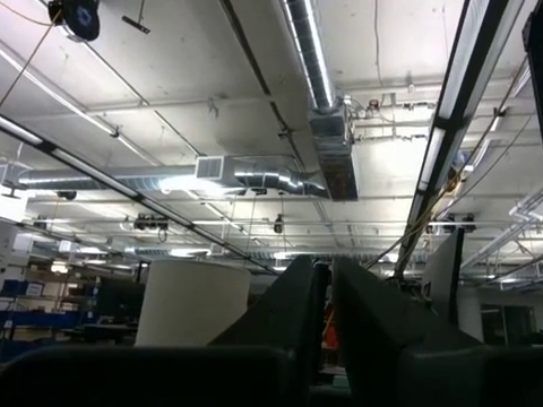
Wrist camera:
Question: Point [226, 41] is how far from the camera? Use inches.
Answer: 97.0

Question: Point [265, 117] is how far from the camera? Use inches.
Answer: 124.1

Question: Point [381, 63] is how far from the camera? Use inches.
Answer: 95.1

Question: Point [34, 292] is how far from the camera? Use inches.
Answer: 190.4

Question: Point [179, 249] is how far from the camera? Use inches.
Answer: 207.5

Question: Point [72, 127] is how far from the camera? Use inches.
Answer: 138.4

